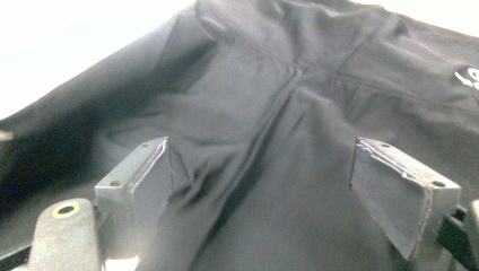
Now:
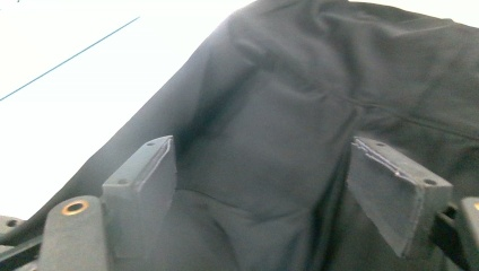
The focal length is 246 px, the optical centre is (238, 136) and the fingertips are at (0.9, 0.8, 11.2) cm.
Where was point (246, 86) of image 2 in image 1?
[208, 55]
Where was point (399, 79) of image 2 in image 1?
[331, 48]
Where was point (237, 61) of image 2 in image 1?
[200, 35]
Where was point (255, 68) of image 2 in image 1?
[216, 41]
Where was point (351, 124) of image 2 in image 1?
[292, 82]
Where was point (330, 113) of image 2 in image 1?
[277, 75]
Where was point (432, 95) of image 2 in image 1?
[353, 58]
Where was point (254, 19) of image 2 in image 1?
[220, 2]
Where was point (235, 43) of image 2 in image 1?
[200, 21]
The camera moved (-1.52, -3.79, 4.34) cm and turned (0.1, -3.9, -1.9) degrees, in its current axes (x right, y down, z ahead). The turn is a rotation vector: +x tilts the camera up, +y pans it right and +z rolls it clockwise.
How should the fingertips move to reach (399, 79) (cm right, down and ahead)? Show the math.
Same point in image 1: (331, 48)
Lens distortion: small
Without the rotation = (331, 48) rotated by (-0.1, 3.9, 1.9) degrees = (354, 49)
Parallax in x = 354 - 399 = -45 px
Pixels from centre = 354 - 238 = 116 px
Depth = (focal length * move right - pixels from centre * move ahead) / parallax = (246 * (-1.52) - 116 * 4.34) / (-45) = (-373.92 - 503.44) / (-45) = -877.36 / (-45) = 19.5 cm
Right of the camera = (x - centre x) * depth / focal length = (399 - 238) * 19.5 / 246 = 12.8 cm
Down from the camera = (y - centre y) * depth / focal length = (79 - 136) * 19.5 / 246 = -4.5 cm
From the fingertips = (right, down, depth) - fingertips = (12.8, -4.5, 19.5) - (0.9, 0.8, 11.2) = (11.9, -5.3, 8.3) cm
Would the fingertips close on that exact spot? no
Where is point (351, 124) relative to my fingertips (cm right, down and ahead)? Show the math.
Same point in image 1: (292, 82)
Lens distortion: small
Without the rotation = (292, 82) rotated by (-0.1, 3.9, 1.9) degrees = (312, 84)
Parallax in y = 84 - 124 = -40 px
Pixels from centre = 84 - 136 = -52 px
Depth = (focal length * move down - pixels from centre * move ahead) / parallax = (246 * (-3.79) - (-52) * 4.34) / (-40) = (-932.34 - (-225.68)) / (-40) = -706.66 / (-40) = 17.7 cm
Right of the camera = (x - centre x) * depth / focal length = (351 - 238) * 17.7 / 246 = 8.1 cm
Down from the camera = (y - centre y) * depth / focal length = (124 - 136) * 17.7 / 246 = -0.9 cm
From the fingertips = (right, down, depth) - fingertips = (8.1, -0.9, 17.7) - (0.9, 0.8, 11.2) = (7.2, -1.7, 6.5) cm
Would the fingertips close on that exact spot? no
